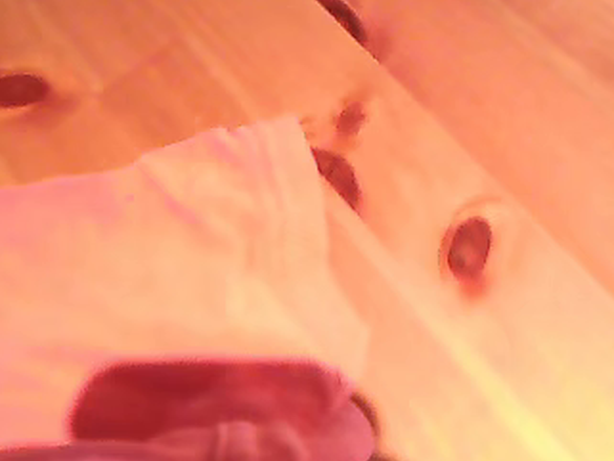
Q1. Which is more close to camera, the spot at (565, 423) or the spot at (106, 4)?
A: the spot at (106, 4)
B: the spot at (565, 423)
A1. B

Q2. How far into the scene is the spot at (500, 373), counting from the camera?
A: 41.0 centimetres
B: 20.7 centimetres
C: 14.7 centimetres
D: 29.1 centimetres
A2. D

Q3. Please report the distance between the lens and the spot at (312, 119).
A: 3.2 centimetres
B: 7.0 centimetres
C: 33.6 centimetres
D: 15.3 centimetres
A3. C

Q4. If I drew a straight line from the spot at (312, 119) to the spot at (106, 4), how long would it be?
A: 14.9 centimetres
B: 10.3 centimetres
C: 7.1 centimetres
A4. B

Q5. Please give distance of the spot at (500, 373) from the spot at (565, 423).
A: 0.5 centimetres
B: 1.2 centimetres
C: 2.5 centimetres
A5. C

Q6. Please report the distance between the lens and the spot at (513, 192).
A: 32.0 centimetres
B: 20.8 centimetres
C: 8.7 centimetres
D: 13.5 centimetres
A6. A

